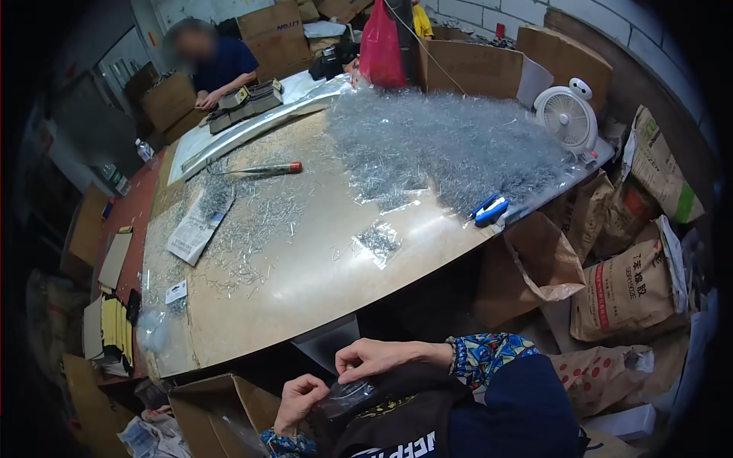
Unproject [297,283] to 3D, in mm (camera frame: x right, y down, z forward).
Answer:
(-152, 103, 472)

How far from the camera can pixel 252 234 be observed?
542 mm

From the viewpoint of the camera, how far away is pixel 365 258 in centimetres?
48.6

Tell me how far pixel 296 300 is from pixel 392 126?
50.5 centimetres

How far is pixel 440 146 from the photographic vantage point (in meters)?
0.549

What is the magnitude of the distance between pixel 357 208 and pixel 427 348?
344 millimetres

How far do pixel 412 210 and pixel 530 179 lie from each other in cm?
33.5

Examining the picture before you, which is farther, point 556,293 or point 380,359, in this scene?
point 556,293

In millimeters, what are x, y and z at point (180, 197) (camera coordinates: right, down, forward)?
(-692, -140, 647)

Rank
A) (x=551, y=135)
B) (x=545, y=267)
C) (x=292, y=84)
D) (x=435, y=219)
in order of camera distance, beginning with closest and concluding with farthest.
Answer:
(x=435, y=219) → (x=551, y=135) → (x=545, y=267) → (x=292, y=84)

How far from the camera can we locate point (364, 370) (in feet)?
1.064

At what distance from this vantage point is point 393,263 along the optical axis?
0.476 m

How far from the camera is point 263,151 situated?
0.695 meters

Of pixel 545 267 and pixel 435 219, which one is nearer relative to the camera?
pixel 435 219

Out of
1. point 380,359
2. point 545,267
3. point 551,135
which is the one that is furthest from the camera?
point 545,267

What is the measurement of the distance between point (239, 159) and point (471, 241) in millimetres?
757

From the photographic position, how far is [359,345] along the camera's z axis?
34.6cm

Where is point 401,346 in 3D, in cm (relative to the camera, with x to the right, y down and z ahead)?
(5.0, 17.4, 33.7)

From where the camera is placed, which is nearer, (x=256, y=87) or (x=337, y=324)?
(x=337, y=324)

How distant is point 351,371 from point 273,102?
959 millimetres

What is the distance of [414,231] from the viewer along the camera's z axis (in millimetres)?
504

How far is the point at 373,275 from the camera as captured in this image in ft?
1.542

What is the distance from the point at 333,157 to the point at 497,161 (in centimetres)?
44.7
